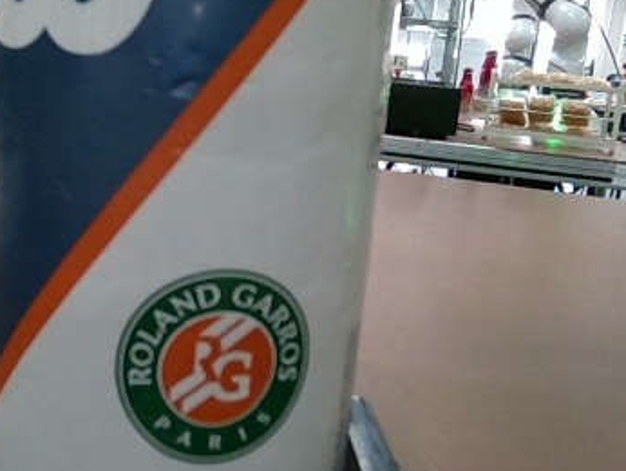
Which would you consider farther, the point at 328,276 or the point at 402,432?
the point at 402,432

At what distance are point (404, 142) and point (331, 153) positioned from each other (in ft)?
5.111

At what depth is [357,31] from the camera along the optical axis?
0.101 meters

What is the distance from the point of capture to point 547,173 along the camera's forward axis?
5.405 ft

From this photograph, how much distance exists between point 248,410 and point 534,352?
0.378m

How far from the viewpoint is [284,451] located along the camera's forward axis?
0.116 metres

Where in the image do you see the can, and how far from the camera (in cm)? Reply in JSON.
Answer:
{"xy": [187, 156], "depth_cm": 9.4}

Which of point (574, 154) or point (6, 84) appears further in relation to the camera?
point (574, 154)

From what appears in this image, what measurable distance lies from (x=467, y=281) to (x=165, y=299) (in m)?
0.511

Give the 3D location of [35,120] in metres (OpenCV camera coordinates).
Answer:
(-0.040, -0.016, 0.095)

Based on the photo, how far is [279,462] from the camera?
0.379 ft

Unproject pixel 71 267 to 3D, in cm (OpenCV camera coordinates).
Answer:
(-3.5, 0.5, 9.8)

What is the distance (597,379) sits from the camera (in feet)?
1.412

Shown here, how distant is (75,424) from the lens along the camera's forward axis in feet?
0.346

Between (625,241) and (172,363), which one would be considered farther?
(625,241)

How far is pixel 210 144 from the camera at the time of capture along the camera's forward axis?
0.095 metres

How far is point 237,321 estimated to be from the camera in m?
0.105
